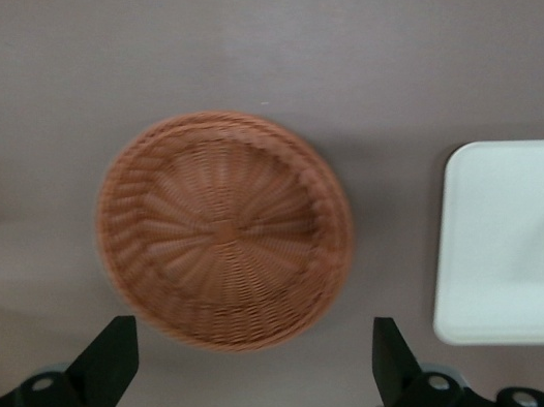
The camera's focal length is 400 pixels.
**Question:** how far do I still have to push forward to be even with the basket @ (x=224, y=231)
Tell me briefly.
**Answer:** It's 13.0in.

**Question:** Going 20in along the direction the fingers point: short of the tray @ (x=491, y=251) still?
**Answer:** No

**Question:** Camera view: the basket left or right of the gripper? Tell me briefly.
**Answer:** Confirmed: left.

